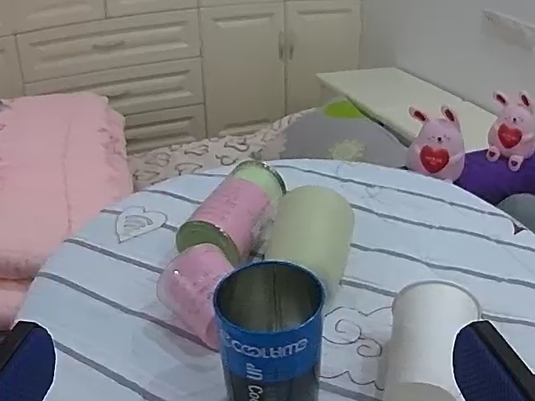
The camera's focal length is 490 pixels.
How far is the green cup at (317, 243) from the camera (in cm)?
43.9
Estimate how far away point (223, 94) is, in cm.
219.2
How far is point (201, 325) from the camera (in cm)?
36.1
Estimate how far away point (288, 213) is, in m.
0.444
